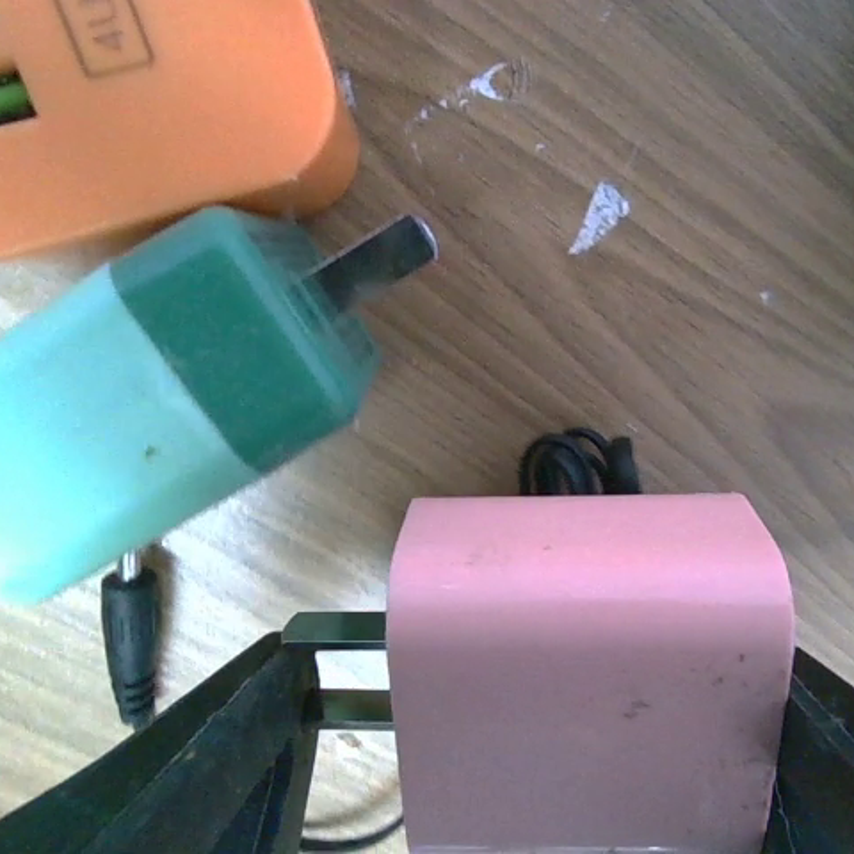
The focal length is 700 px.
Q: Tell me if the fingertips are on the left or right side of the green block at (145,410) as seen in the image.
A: right
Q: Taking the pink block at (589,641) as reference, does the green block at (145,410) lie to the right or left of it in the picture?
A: left
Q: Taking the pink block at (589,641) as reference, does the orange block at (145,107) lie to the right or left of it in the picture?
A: left
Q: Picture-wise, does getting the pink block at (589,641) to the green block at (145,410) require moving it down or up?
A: up
